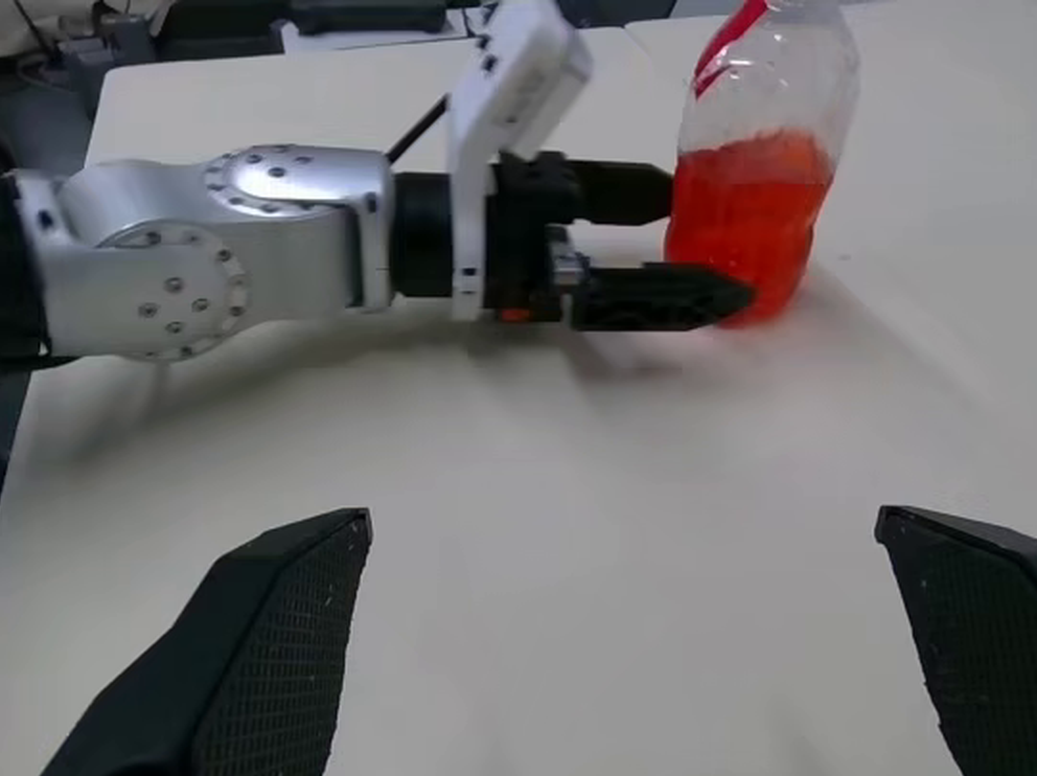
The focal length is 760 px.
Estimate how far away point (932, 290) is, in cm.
38.0
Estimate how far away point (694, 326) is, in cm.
30.4
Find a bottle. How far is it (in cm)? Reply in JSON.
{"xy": [775, 85], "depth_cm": 28.0}
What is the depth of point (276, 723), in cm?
7.1
